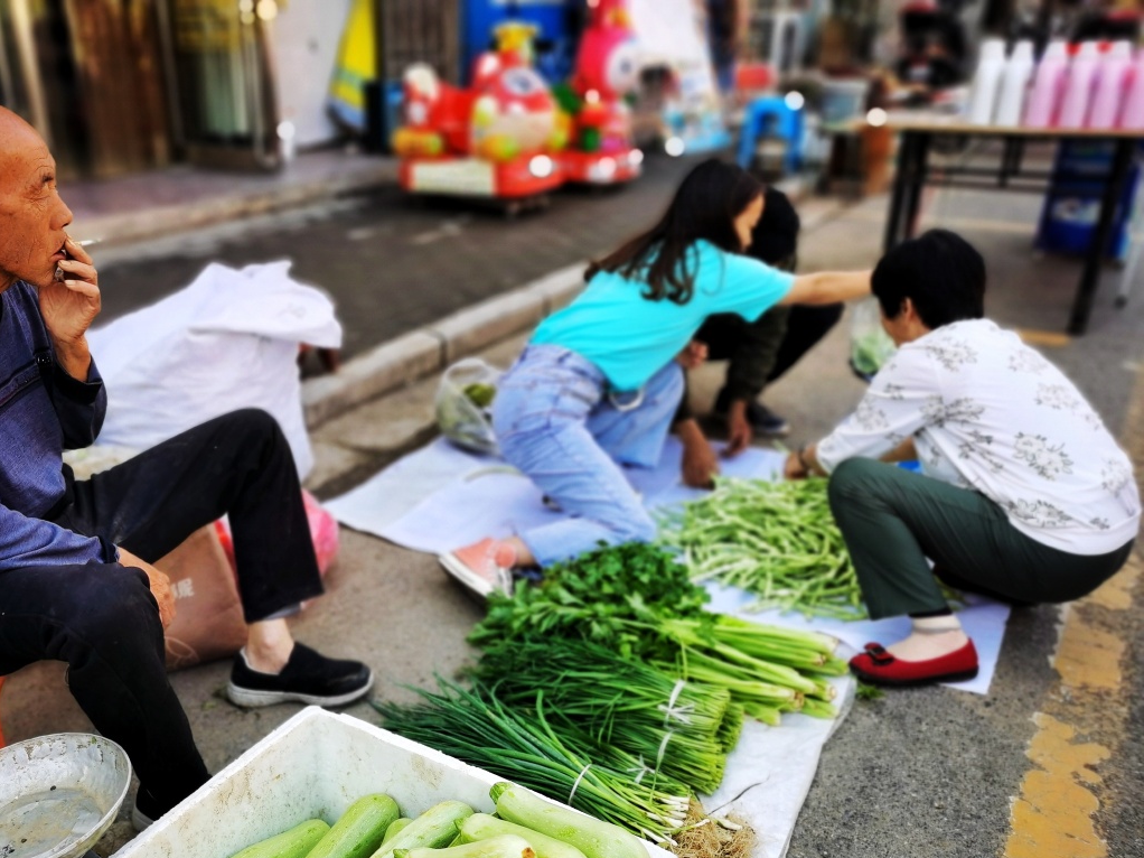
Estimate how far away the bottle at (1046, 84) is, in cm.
375.4
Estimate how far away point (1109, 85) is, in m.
3.704
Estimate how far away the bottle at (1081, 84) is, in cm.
375.4
